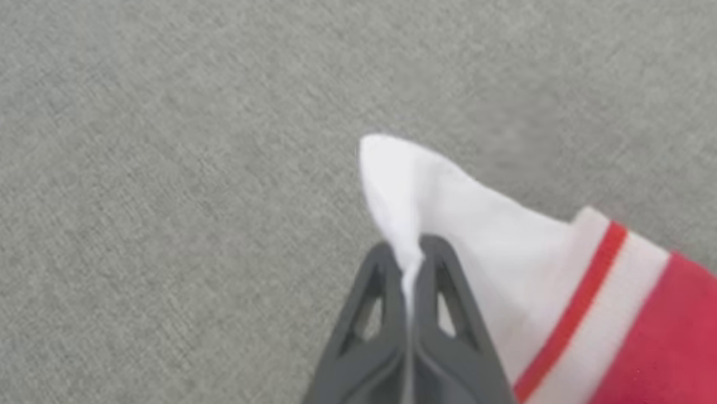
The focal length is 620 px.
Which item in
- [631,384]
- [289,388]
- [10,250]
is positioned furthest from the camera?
[10,250]

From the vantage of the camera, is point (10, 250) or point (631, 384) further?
point (10, 250)

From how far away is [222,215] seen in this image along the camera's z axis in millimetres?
197

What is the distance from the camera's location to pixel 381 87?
0.208m

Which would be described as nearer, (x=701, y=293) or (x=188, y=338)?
(x=701, y=293)

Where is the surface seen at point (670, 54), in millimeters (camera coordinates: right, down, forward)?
(105, -49, 200)

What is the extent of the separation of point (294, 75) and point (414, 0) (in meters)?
0.053

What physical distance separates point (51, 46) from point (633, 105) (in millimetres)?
213

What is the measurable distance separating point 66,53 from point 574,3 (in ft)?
0.622

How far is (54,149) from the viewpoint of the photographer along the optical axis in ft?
0.718

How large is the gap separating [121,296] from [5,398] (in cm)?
4.3

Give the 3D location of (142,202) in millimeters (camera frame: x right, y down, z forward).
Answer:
(-69, 0, 204)

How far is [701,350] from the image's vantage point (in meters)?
0.150

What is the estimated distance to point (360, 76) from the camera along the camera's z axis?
0.212 m

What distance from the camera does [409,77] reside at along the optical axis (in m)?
0.208

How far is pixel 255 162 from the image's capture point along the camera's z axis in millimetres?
203

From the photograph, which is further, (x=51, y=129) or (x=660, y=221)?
(x=51, y=129)

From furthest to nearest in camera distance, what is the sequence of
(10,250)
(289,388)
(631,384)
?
1. (10,250)
2. (289,388)
3. (631,384)

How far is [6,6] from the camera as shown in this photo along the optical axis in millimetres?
253

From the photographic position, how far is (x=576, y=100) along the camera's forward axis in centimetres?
19.7

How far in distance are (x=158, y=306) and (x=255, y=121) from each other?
2.58 inches

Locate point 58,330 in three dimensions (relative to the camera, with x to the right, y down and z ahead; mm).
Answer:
(-89, 38, 193)

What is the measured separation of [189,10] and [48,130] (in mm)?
66
